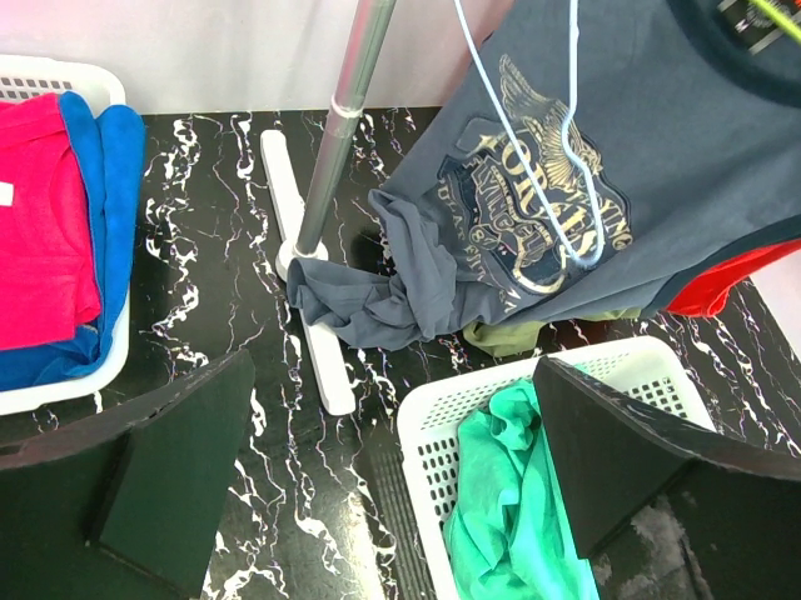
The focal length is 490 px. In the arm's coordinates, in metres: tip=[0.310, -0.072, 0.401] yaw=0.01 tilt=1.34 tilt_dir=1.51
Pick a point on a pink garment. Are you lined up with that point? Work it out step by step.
Pink garment: at (48, 288)
Going straight down, the gripper lands at: (291, 489)
Offset right in the picture ≈ -0.219 m
Offset up in the picture ≈ 0.135 m
Picture right, in the arm's axes = (cos(yaw), sin(yaw)) = (cos(0.01), sin(0.01)) = (1.000, 0.010)
Picture up, in the arm's axes = (-sin(yaw), cos(yaw)) = (-0.010, 1.000)
Move = offset right × picture right + offset up × picture up = -0.219 × (1.000, 0.010) + 0.135 × (-0.010, 1.000) = (-0.220, 0.133) m
Target = tip + move = (0.310, -0.072) + (-0.220, 0.133) = (0.090, 0.061) m
Length of the move = √((-0.220)² + 0.133²) = 0.257 m
Lined up (within 0.02 m)? 0.257 ≥ 0.02, so no
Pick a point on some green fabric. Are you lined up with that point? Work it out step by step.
Green fabric: at (507, 530)
Going straight down, the gripper lands at: (291, 489)
Offset right in the picture ≈ 0.208 m
Offset up in the picture ≈ -0.037 m
Picture right, in the arm's axes = (cos(yaw), sin(yaw)) = (cos(0.01), sin(0.01)) = (1.000, 0.010)
Picture up, in the arm's axes = (-sin(yaw), cos(yaw)) = (-0.010, 1.000)
Move = offset right × picture right + offset up × picture up = 0.208 × (1.000, 0.010) + (-0.037) × (-0.010, 1.000) = (0.208, -0.035) m
Target = tip + move = (0.310, -0.072) + (0.208, -0.035) = (0.518, -0.107) m
Length of the move = √(0.208² + (-0.035)²) = 0.211 m
Lined up (within 0.02 m)? 0.211 ≥ 0.02, so no
